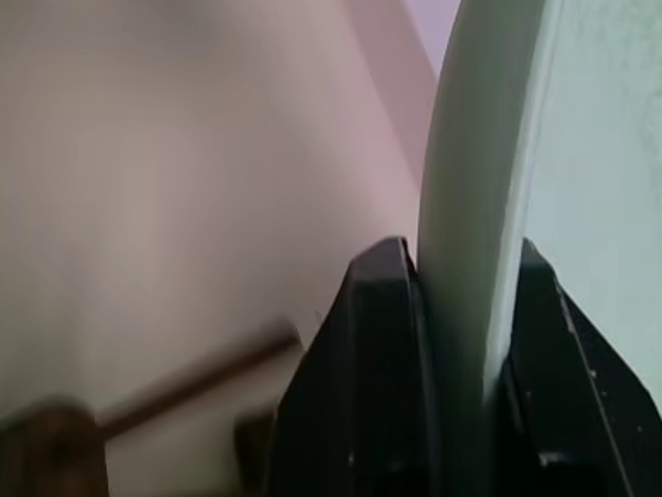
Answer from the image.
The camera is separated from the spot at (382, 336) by 7 centimeters.
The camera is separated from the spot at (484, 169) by 7 centimeters.
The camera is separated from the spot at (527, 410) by 6 centimeters.
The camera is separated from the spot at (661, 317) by 19 centimeters.
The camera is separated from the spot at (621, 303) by 17 centimeters.
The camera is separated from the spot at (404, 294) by 7 centimeters.
